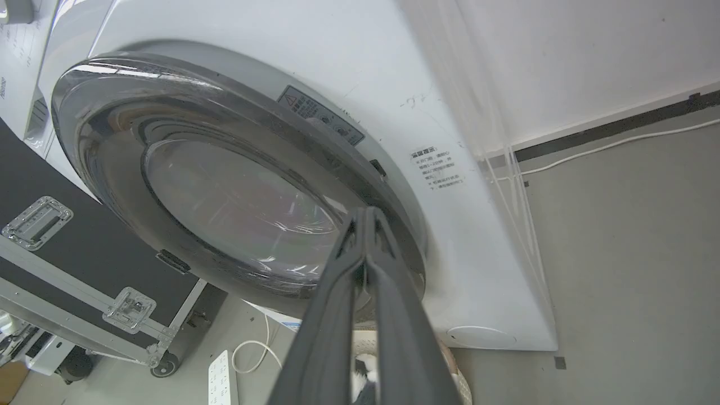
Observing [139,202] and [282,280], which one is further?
[282,280]

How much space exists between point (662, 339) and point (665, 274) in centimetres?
11.7

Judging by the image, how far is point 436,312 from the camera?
436 mm

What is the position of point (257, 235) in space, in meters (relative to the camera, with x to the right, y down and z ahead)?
(-0.176, 0.065, 0.485)

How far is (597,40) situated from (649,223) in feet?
1.272

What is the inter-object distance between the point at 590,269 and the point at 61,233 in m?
1.434

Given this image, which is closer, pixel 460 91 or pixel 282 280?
pixel 460 91

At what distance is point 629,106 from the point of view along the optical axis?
2.037 feet

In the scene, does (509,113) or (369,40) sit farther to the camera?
(509,113)

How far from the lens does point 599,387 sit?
410mm

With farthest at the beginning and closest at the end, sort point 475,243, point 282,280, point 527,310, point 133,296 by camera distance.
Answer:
point 133,296
point 282,280
point 527,310
point 475,243

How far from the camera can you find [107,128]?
0.852ft

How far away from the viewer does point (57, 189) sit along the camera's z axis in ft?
2.775

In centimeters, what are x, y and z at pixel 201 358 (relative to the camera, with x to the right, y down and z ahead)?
(-62.9, 64.0, 108.8)

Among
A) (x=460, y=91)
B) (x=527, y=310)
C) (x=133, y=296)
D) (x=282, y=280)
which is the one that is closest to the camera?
(x=460, y=91)

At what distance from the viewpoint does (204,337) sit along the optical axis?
1.185 meters

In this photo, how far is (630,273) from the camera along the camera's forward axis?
0.483m

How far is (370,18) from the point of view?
0.169 meters

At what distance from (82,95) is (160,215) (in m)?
0.250

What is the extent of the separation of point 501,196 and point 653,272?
436mm

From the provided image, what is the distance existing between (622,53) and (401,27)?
68.9cm

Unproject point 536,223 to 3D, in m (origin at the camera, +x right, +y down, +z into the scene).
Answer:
(0.430, 0.058, 0.658)

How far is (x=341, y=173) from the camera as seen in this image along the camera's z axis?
0.199 meters
